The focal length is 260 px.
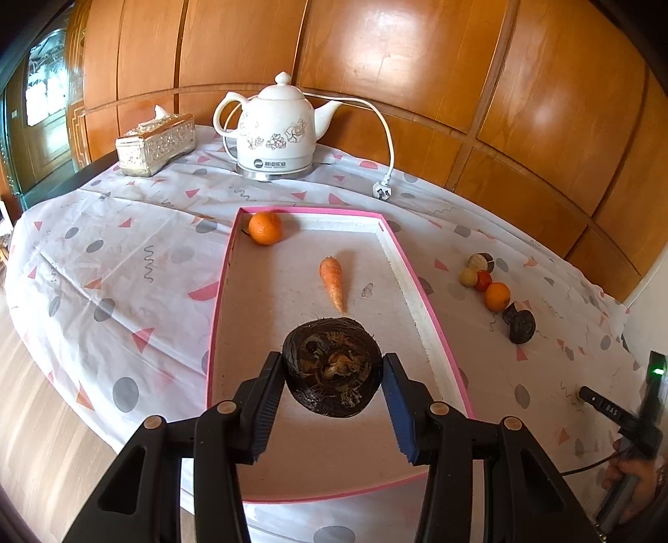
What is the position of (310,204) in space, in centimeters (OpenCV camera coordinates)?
(-3.1, -12.9, 36.4)

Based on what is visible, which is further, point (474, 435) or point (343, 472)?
point (343, 472)

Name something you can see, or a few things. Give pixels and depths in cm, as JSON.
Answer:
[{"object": "carrot", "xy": [333, 284], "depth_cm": 24.6}, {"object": "pink-rimmed tray", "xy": [221, 293], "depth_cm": 20.5}, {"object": "dark hairy root", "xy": [333, 368], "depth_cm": 9.8}]

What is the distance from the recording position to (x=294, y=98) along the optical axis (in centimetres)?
33.8

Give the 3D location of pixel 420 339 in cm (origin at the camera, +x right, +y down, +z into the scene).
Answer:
(8.6, 4.7, 23.5)

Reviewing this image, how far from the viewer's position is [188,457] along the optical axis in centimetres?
6.0

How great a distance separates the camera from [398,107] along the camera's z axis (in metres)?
0.40

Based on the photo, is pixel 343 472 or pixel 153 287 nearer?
pixel 343 472

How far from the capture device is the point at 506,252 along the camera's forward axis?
0.39m

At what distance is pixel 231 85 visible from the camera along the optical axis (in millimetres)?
437

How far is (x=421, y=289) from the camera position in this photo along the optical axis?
24.3 centimetres

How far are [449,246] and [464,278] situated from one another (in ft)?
0.25

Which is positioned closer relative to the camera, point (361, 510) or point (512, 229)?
point (361, 510)

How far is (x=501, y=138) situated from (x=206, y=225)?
55.1 centimetres

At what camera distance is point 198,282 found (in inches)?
9.46

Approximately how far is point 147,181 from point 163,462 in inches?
20.53

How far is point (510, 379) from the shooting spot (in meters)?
0.23

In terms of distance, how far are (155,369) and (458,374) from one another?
0.816ft
